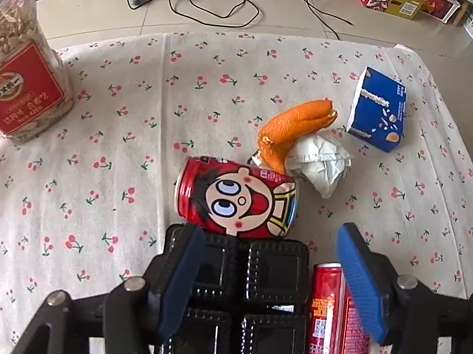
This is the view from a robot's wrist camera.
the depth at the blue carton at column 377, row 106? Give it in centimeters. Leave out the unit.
28.5
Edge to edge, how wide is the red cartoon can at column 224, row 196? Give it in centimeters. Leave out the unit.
5.2
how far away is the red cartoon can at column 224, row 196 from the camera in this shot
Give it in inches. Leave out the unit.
7.4
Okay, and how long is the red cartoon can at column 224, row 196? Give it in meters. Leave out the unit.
0.086
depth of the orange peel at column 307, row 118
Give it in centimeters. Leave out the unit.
20.2
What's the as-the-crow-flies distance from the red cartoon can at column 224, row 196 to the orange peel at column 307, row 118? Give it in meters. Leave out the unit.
0.081
